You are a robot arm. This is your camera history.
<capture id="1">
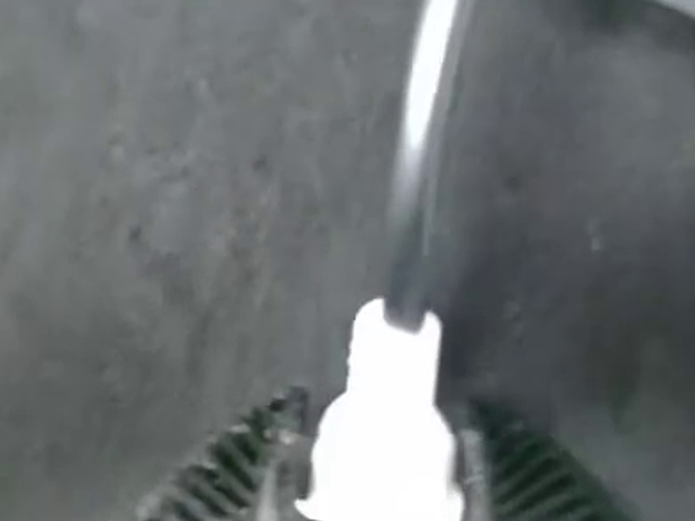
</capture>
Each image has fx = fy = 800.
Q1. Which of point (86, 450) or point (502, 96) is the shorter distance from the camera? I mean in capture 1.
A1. Point (502, 96)

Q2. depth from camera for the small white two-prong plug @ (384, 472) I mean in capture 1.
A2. ~112 millimetres

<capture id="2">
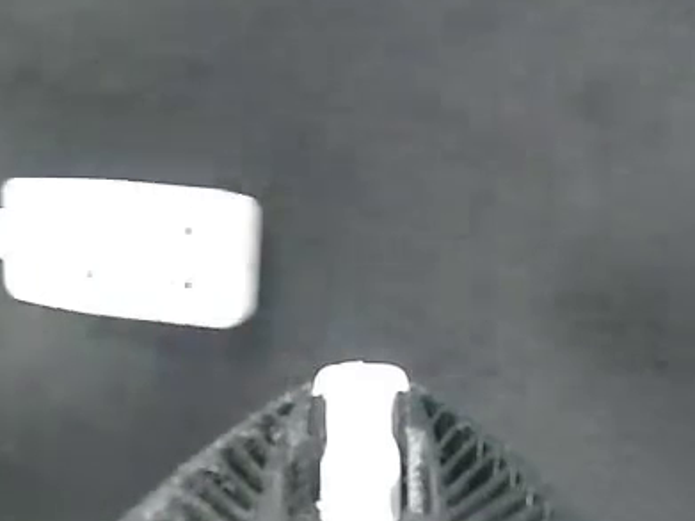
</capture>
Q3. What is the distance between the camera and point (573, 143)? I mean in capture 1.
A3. ~107 millimetres

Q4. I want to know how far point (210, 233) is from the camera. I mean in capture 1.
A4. ~120 millimetres

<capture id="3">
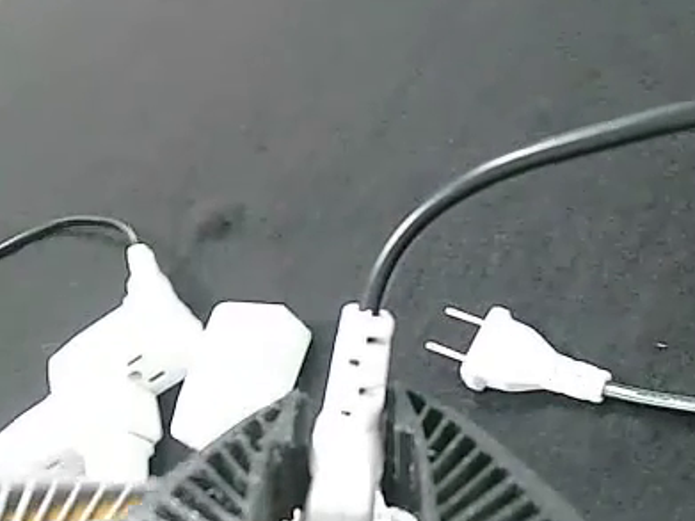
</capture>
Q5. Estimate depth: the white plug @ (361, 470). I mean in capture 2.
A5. ~120 millimetres

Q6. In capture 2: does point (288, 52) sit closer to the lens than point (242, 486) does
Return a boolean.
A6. False

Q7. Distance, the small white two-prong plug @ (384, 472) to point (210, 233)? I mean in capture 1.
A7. ~43 millimetres

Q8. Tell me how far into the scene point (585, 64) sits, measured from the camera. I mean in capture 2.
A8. ~179 millimetres

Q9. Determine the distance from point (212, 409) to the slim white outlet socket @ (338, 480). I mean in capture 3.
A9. ~146 millimetres

